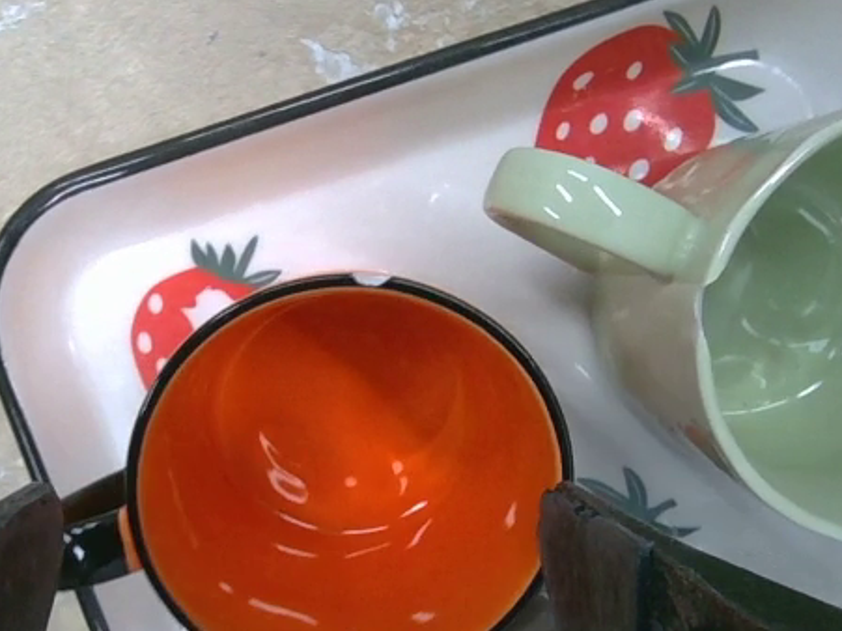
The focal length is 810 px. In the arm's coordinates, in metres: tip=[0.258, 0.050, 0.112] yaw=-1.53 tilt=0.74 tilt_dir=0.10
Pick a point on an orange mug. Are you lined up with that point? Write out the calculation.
Orange mug: pixel (318, 504)
Going straight down, the gripper lands at: (313, 442)
Gap right in the picture ≈ 0.001 m
Gap up in the picture ≈ -0.016 m
Picture right, in the arm's axes = (cos(yaw), sin(yaw)) = (cos(-1.53), sin(-1.53)) = (0.041, -0.999)
Picture up, in the arm's axes = (-sin(yaw), cos(yaw)) = (0.999, 0.041)
Move = gap right * picture right + gap up * picture up = 0.001 * (0.041, -0.999) + (-0.016) * (0.999, 0.041) = (-0.016, -0.002) m
Goal = tip + move = (0.258, 0.050) + (-0.016, -0.002) = (0.242, 0.048) m
Length of the move = sqrt((-0.016)^2 + (-0.002)^2) = 0.016 m
Lined up (within 0.02 m)? 0.016 < 0.02, so yes
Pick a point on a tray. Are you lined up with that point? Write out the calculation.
Tray: pixel (340, 178)
Going straight down, the gripper lands at: (313, 442)
Gap right in the picture ≈ 0.006 m
Gap up in the picture ≈ 0.069 m
Picture right, in the arm's axes = (cos(yaw), sin(yaw)) = (cos(-1.53), sin(-1.53)) = (0.041, -0.999)
Picture up, in the arm's axes = (-sin(yaw), cos(yaw)) = (0.999, 0.041)
Move = gap right * picture right + gap up * picture up = 0.006 * (0.041, -0.999) + 0.069 * (0.999, 0.041) = (0.069, -0.003) m
Goal = tip + move = (0.258, 0.050) + (0.069, -0.003) = (0.327, 0.047) m
Length of the move = sqrt(0.069^2 + (-0.003)^2) = 0.069 m
Lined up (within 0.02 m)? 0.069 >= 0.02, so no
